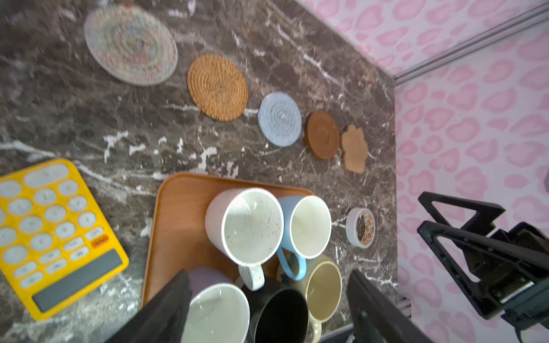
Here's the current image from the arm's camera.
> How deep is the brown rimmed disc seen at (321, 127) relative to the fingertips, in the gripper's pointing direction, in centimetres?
38.5 centimetres
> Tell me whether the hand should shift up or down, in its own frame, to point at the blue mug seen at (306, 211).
down
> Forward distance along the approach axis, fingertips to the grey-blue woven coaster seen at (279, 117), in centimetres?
33.5 centimetres
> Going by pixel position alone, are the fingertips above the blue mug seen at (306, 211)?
no
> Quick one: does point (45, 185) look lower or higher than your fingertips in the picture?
higher
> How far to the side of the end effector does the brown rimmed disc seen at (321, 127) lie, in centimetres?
13.2 centimetres to the right
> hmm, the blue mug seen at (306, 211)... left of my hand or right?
right
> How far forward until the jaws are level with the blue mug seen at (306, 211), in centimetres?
19.9 centimetres
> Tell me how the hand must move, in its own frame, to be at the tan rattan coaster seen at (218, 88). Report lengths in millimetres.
80 millimetres to the left; 58 millimetres up; 294 millimetres forward
